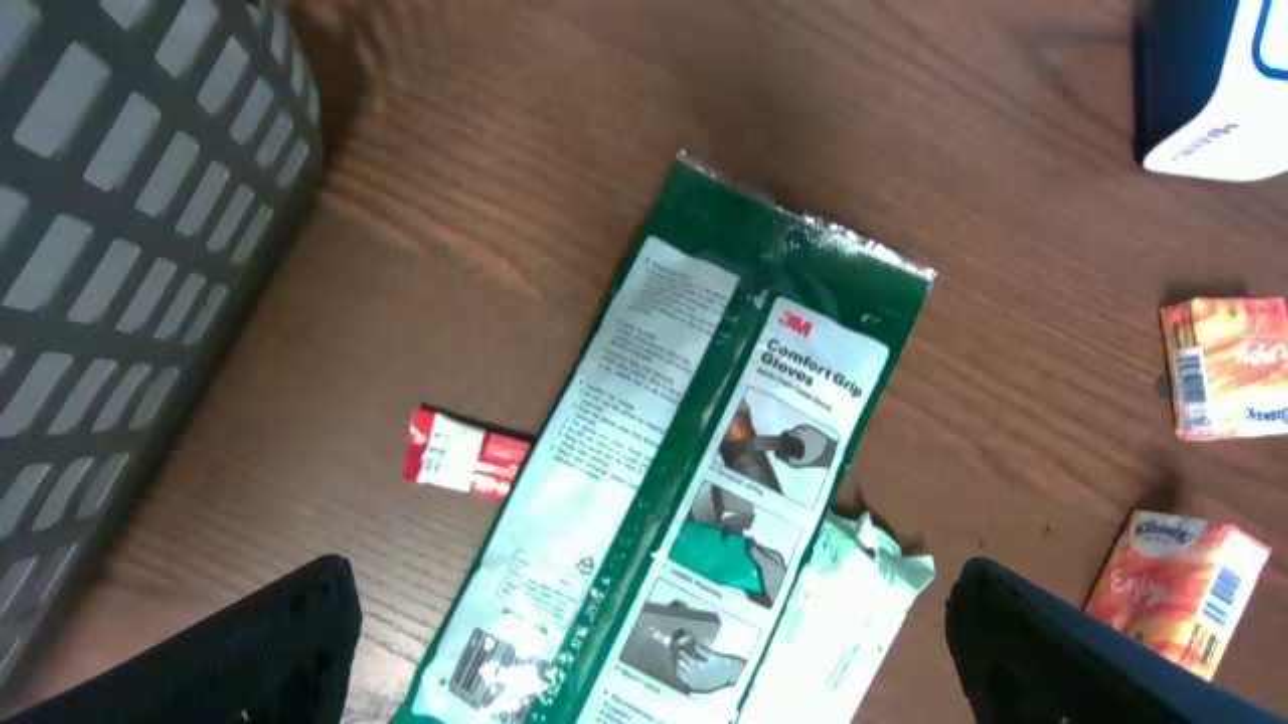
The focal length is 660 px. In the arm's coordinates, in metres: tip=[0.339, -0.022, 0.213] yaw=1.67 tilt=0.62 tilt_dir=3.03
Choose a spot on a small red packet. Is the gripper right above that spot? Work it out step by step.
Small red packet: pixel (467, 455)
Going straight down, the gripper lands at: (579, 506)
Gap right in the picture ≈ -0.052 m
Gap up in the picture ≈ 0.022 m
Picture right, in the arm's axes = (cos(yaw), sin(yaw)) = (cos(1.67), sin(1.67)) = (-0.099, 0.995)
Picture up, in the arm's axes = (-sin(yaw), cos(yaw)) = (-0.995, -0.099)
Move = gap right × picture right + gap up × picture up = -0.052 × (-0.099, 0.995) + 0.022 × (-0.995, -0.099) = (-0.017, -0.054) m
Goal = tip + move = (0.339, -0.022) + (-0.017, -0.054) = (0.322, -0.076) m
Length of the move = √((-0.017)² + (-0.054)²) = 0.057 m
Lined up (within 0.02 m)? 0.057 ≥ 0.02, so no
